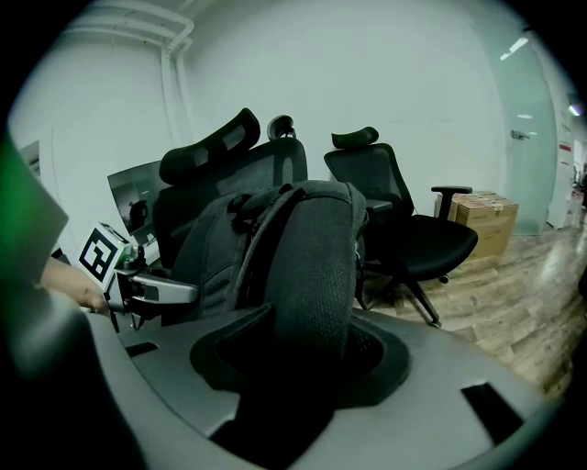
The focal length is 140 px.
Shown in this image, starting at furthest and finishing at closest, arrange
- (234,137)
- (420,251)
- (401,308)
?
(401,308) > (420,251) > (234,137)

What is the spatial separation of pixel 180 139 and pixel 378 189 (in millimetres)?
1768

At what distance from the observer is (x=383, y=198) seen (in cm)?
86.4

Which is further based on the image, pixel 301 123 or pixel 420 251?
pixel 301 123

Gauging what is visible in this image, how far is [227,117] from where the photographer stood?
99.8 centimetres

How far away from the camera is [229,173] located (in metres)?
0.351

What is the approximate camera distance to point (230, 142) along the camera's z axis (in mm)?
346

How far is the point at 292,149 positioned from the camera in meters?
0.324

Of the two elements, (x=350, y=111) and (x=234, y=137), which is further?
(x=350, y=111)

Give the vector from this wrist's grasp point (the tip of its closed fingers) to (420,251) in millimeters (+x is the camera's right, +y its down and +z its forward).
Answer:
(542, 14, 364)

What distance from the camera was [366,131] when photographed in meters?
0.836

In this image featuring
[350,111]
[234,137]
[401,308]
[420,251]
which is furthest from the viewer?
[350,111]

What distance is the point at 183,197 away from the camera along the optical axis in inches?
14.05

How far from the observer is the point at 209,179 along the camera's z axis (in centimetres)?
35.9

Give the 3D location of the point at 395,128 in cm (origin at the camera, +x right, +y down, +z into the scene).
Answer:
(79.1, -83.7, 78.5)

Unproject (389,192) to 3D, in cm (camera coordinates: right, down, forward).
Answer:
(66.9, -30.5, 85.1)

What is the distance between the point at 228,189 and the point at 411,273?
65.0cm

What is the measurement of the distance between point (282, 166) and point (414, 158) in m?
1.213

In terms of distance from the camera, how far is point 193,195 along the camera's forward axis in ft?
1.167

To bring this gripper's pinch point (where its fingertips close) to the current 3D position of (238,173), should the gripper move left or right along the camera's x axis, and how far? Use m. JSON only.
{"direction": "left", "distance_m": 0.146}

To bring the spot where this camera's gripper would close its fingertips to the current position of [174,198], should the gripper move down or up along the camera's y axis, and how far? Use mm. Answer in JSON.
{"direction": "up", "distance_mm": 171}

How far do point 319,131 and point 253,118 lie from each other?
2.938 feet

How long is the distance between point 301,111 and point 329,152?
45.2cm

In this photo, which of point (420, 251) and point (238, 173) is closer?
point (238, 173)

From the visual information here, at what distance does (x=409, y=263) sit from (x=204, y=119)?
195.2cm

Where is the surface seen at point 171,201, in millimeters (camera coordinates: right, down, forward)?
(-406, -111, 358)

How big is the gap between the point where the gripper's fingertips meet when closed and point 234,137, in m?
0.449
